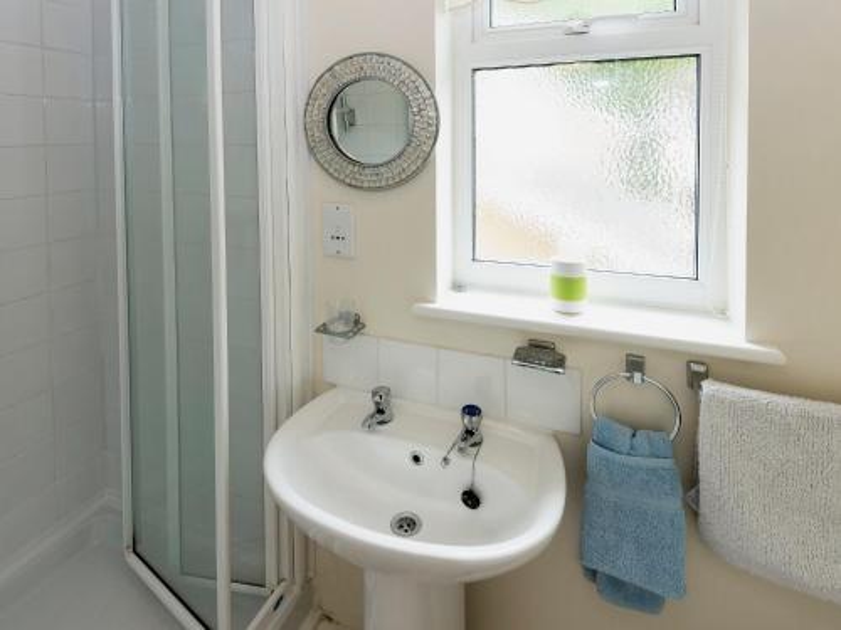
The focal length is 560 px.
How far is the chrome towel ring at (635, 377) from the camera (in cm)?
109.3
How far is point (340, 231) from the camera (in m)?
1.354
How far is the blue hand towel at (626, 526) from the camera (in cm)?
104.1
